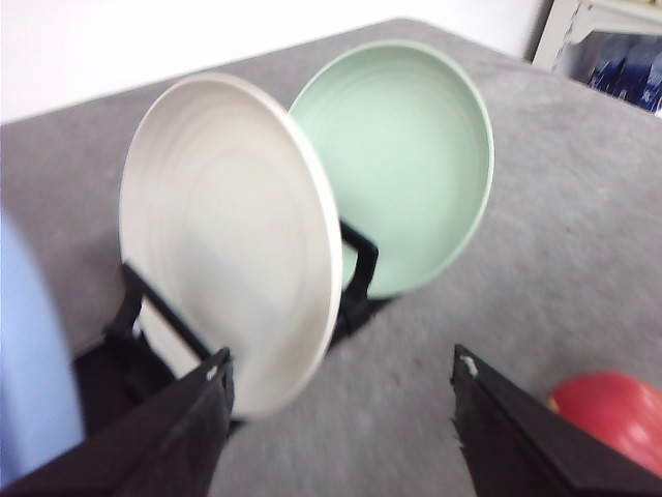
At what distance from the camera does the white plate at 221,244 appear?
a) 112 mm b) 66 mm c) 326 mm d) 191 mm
c) 326 mm
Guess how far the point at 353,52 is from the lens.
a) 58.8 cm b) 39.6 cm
b) 39.6 cm
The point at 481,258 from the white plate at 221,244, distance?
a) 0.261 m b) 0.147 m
a) 0.261 m
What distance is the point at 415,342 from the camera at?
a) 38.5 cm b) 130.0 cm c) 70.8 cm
a) 38.5 cm
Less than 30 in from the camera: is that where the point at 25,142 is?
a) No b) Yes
b) Yes
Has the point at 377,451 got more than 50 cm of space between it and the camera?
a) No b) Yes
a) No
